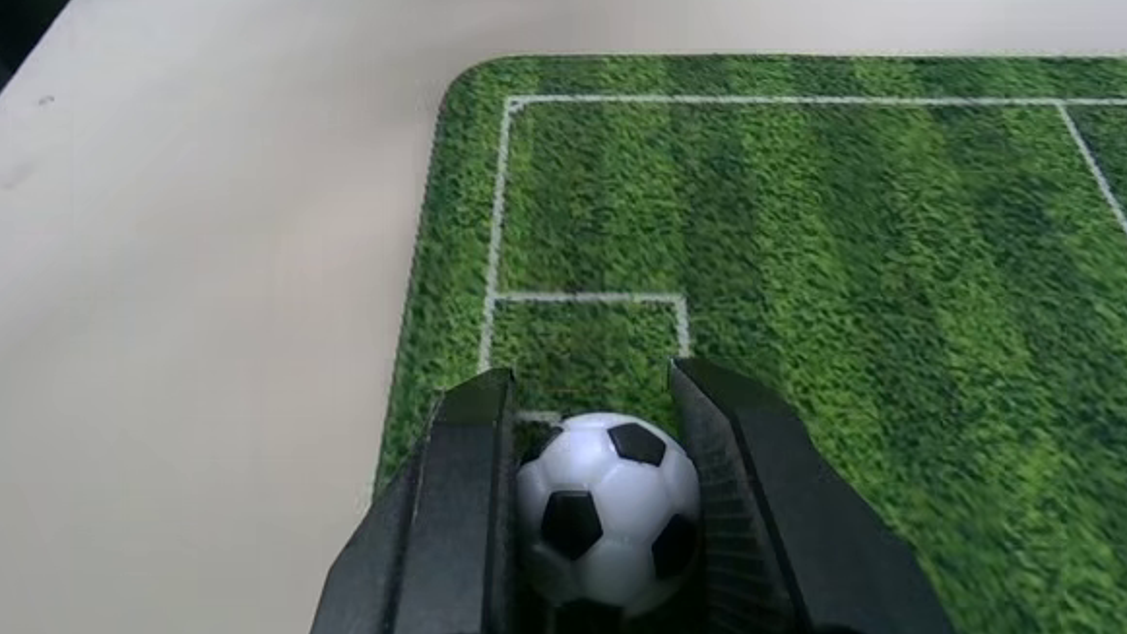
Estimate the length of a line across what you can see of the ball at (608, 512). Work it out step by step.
Physical span ≈ 2.1 cm
Edge pixels: (608, 413), (608, 603)
Span in the image = 603 − 413 = 190 px
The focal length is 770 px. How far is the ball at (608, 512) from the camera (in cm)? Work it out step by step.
Distance from the camera = focal length × physical span / span in the image = 770 × 2.1 / 190 = 8.5 cm
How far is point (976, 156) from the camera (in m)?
0.14
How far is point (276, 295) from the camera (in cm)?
12.5
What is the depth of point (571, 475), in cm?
8.2
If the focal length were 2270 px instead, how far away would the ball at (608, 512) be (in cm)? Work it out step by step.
Distance from the camera = focal length × physical span / span in the image = 2270 × 2.1 / 190 = 25.1 cm
